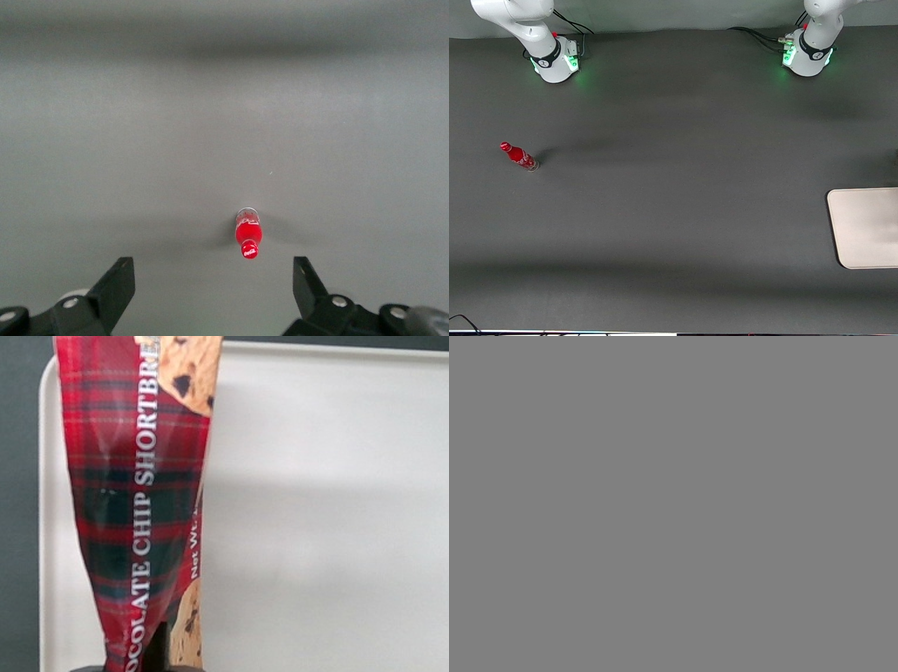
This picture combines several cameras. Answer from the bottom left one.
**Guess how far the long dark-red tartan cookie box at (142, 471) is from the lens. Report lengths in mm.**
102 mm

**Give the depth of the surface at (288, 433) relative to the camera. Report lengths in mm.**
291 mm

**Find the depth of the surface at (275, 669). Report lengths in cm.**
31.5 cm

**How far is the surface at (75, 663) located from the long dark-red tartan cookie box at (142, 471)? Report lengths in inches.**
9.7 in

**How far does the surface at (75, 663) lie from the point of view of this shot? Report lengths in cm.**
30.2 cm

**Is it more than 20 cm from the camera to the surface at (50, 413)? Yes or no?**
yes

